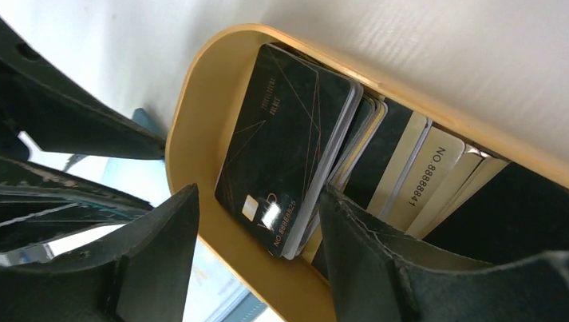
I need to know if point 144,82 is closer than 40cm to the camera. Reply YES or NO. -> YES
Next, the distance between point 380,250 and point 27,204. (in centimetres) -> The distance is about 14.7cm.
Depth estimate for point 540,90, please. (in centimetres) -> Looks like 12.3cm.
